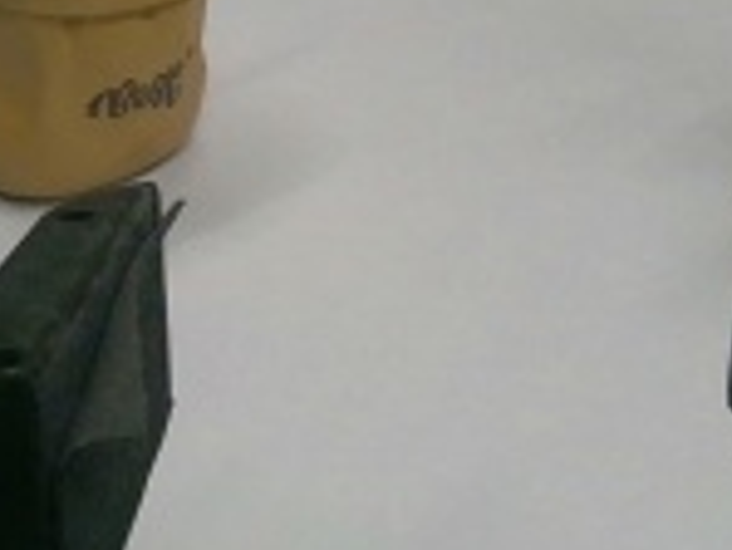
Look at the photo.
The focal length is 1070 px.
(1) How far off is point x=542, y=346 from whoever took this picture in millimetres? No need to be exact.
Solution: 302 mm
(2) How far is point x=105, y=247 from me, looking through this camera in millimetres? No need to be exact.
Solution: 87 mm
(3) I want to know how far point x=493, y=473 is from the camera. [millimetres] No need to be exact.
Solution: 262 mm
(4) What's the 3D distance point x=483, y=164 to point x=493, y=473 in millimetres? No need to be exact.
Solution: 140 mm
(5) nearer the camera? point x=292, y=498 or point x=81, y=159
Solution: point x=292, y=498
